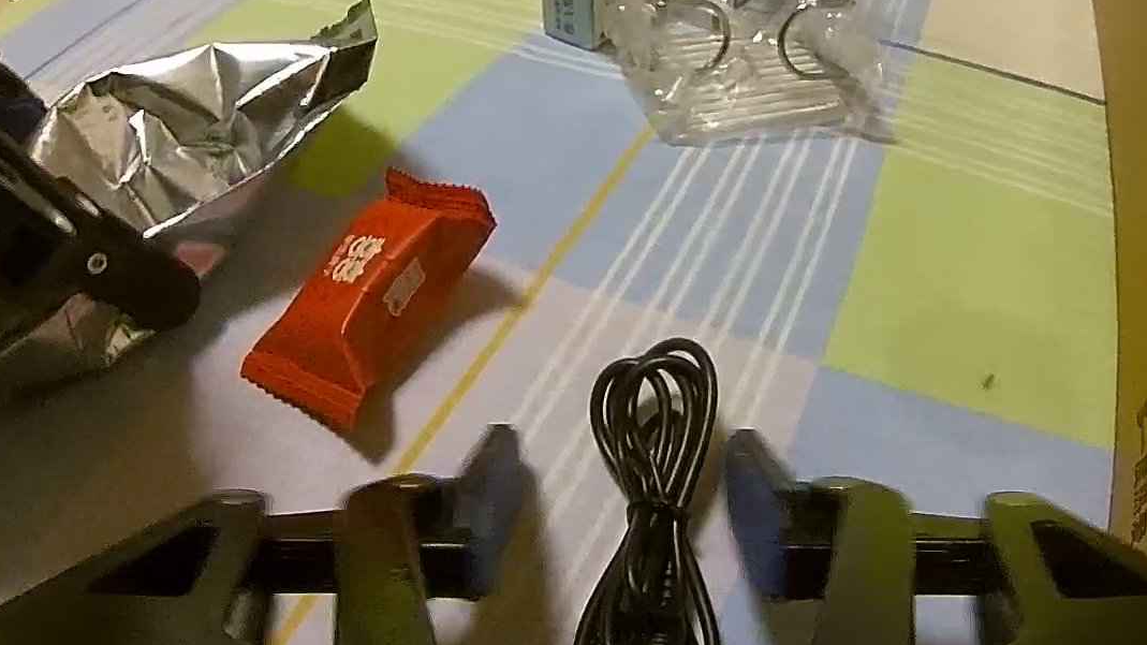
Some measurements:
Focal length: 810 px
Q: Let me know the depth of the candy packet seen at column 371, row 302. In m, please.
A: 0.172 m
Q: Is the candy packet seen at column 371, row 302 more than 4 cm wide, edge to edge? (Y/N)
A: N
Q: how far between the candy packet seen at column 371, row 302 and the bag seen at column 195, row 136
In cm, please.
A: 6.8 cm
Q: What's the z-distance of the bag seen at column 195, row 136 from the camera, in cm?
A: 18.4 cm
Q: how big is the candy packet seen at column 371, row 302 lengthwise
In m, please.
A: 0.065 m
